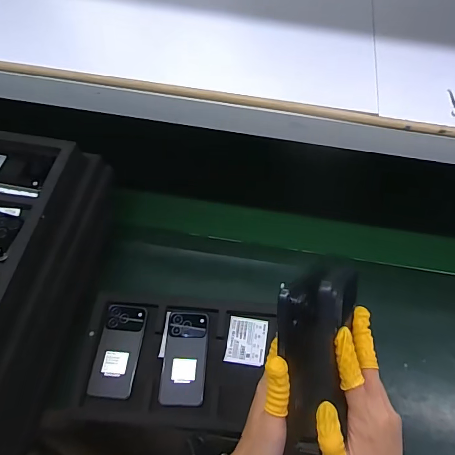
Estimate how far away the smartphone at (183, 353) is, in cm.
66.8
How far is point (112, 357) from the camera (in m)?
0.651
